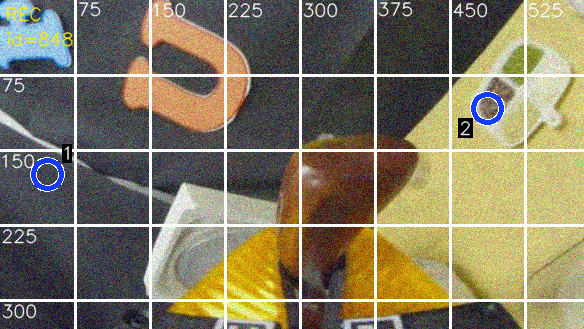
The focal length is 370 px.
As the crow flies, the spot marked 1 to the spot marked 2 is 1048 millimeters.
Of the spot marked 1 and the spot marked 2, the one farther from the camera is the spot marked 1.
